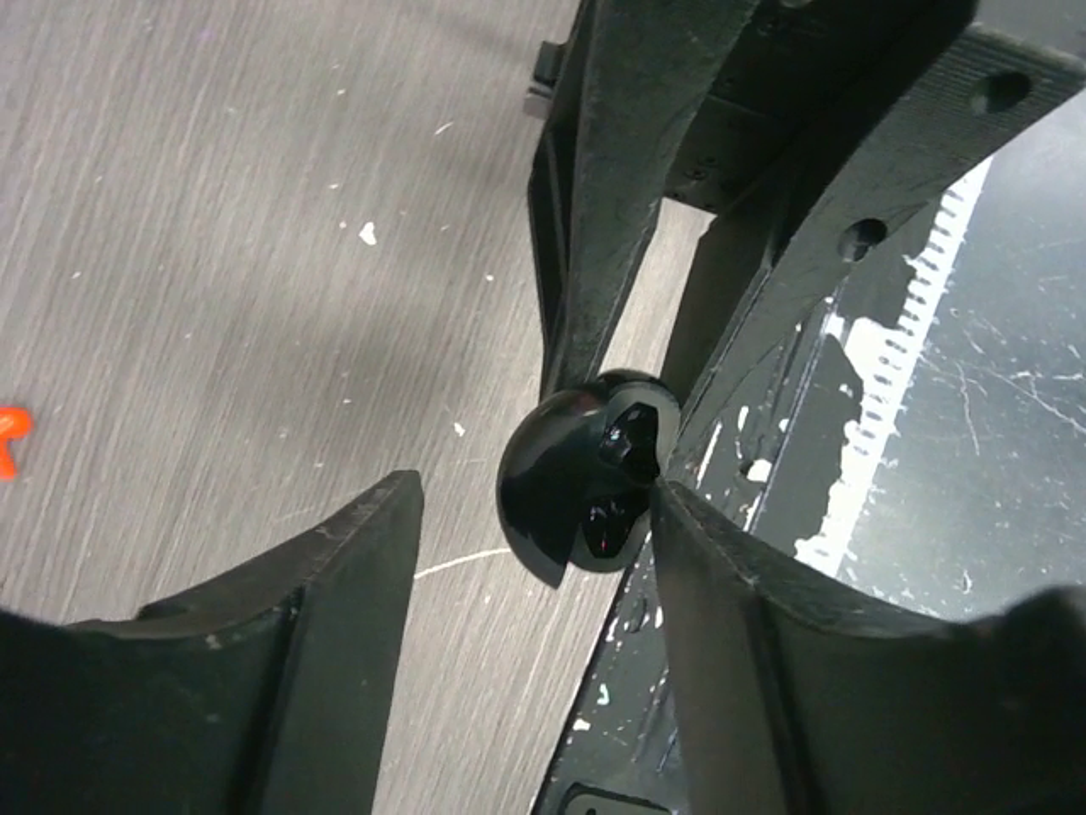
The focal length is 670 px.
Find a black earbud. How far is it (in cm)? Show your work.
Location: (582, 462)
Endpoints: (544, 581), (615, 370)
Size in pixels = √((615 − 544)² + (581 − 370)²) = 223 px
Real size ≈ 4.9 cm
Depth = focal length × real size ÷ size in pixels = 670 × 4.9 ÷ 223 = 14.7 cm
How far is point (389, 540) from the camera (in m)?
0.12
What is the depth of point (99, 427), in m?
0.30
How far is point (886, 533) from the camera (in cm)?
40.8
